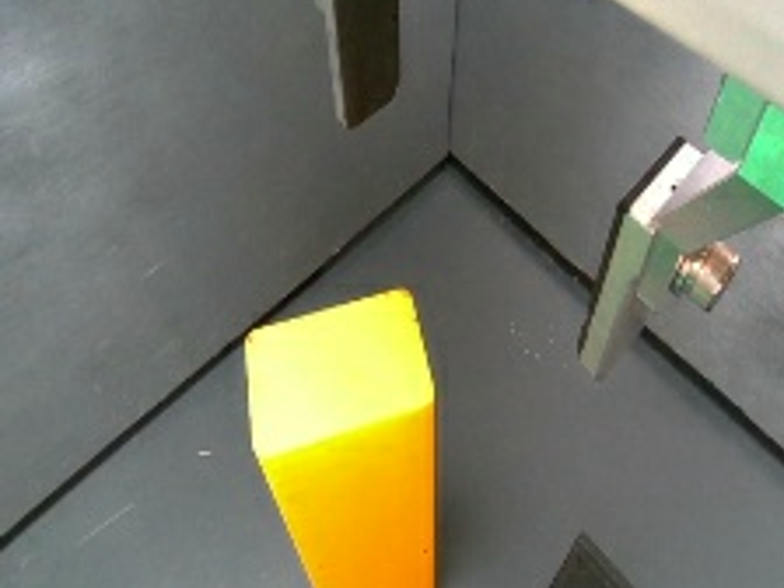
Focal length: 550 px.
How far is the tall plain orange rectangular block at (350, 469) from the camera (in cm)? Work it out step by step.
Physical span ≈ 4.7 cm
Endpoints: (269, 487), (430, 453)
Span in pixels = √((430 - 269)² + (487 - 453)²) = 165 px
Distance from the camera = focal length · physical span / span in pixels = 550 · 4.7 / 165 = 15.7 cm
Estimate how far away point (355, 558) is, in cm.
19.9
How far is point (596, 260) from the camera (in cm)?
34.7
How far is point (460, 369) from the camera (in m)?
0.332
